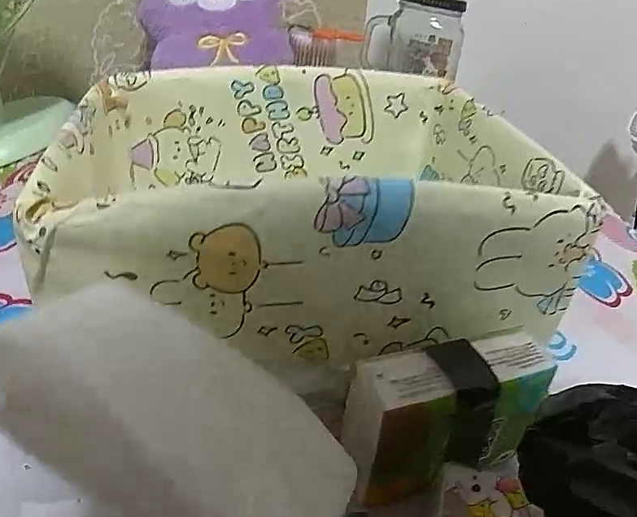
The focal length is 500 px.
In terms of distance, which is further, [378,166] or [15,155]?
[15,155]

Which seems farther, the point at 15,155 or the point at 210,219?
the point at 15,155

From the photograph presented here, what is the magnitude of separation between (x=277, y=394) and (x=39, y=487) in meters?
0.114

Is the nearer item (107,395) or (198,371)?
(107,395)

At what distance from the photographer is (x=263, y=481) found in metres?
0.089

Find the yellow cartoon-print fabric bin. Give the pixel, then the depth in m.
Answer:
[304,249], 0.144 m

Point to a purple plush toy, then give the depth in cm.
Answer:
[211,10], 44.0 cm

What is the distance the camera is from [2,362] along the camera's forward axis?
0.067 m

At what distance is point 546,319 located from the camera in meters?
0.191

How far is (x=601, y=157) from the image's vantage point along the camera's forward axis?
0.791 metres

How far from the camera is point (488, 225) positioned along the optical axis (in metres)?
0.153

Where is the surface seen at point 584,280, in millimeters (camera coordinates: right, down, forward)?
(180, 5, 308)

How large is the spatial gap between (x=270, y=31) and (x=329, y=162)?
257 millimetres

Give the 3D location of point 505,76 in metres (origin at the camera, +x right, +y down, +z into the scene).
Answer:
(0.271, -0.282, 0.672)

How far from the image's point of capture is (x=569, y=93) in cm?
70.6

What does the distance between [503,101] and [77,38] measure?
0.574 meters

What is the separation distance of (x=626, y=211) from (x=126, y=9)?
90.5 cm

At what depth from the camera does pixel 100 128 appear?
0.719 feet

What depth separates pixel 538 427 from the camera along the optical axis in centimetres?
11.7
